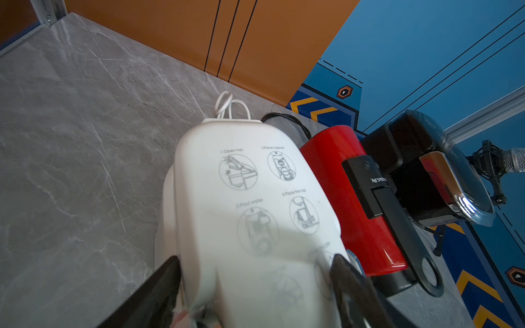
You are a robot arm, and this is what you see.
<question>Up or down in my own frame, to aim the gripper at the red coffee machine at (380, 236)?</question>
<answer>Move down.</answer>
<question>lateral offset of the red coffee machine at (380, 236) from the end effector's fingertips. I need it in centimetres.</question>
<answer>My estimate is 13.5 centimetres right.</answer>
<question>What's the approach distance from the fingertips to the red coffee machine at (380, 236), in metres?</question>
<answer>Approx. 0.082 metres.</answer>
